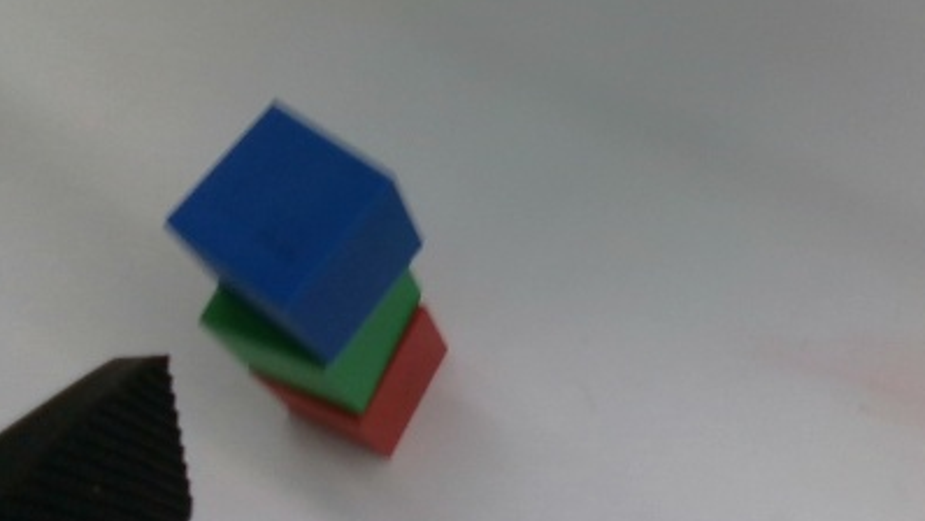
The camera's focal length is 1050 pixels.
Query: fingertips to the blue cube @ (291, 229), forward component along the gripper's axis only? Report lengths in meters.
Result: About 0.175 meters.
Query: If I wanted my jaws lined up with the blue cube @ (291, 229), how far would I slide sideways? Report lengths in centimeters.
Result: Something like 8.1 centimeters left.
